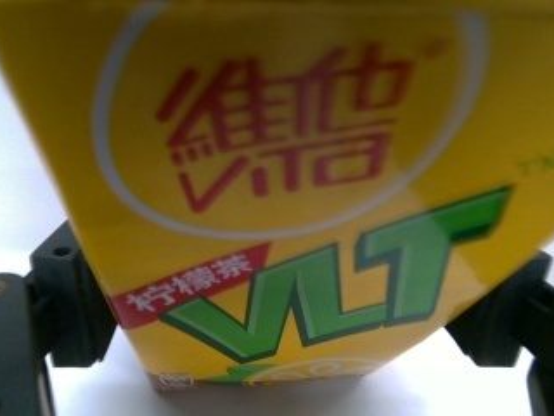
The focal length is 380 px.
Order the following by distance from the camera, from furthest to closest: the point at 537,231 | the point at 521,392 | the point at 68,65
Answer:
the point at 521,392, the point at 537,231, the point at 68,65

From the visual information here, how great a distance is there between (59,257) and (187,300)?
3.1cm

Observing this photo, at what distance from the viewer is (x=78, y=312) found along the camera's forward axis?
0.071 m

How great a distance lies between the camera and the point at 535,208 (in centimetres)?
4.8

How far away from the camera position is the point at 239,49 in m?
0.028

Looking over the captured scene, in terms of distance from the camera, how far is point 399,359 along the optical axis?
0.120 metres

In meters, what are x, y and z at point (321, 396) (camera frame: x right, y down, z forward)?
(0.013, 0.054, 0.109)

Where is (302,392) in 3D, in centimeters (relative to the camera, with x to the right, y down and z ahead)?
(0.7, 5.3, 10.8)

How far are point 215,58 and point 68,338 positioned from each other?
0.070m

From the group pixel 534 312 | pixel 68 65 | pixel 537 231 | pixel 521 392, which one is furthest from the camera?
pixel 521 392

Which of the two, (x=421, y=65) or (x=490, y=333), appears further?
(x=490, y=333)

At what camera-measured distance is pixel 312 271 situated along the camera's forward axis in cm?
5.3

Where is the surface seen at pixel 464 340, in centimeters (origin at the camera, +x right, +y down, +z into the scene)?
(4.1, 2.9, 8.6)

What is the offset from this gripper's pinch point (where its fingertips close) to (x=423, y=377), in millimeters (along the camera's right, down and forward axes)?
(43, 50, 6)

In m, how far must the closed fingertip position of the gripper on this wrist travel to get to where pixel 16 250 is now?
0.091

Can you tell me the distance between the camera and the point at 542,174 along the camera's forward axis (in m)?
0.043

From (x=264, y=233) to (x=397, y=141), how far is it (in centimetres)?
1.8

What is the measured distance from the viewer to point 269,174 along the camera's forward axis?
0.123 ft

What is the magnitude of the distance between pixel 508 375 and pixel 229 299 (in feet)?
0.348

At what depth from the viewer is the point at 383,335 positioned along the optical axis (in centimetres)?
7.7

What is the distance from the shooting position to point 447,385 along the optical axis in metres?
0.117

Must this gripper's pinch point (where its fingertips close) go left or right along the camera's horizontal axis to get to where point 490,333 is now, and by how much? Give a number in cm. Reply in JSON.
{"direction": "right", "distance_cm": 4.2}

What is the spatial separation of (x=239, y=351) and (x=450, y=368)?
0.080m

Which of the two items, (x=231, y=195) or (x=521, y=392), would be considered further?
(x=521, y=392)

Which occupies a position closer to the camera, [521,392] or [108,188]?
[108,188]
